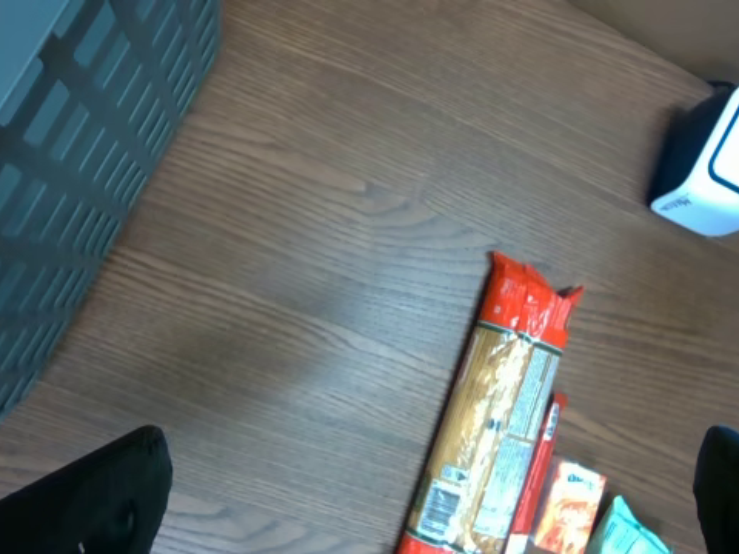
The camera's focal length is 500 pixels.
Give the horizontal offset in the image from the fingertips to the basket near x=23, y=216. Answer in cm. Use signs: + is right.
-16.7
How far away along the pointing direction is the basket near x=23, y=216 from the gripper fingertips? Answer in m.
0.124
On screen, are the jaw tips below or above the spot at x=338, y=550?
above
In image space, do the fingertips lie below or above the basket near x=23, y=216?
below
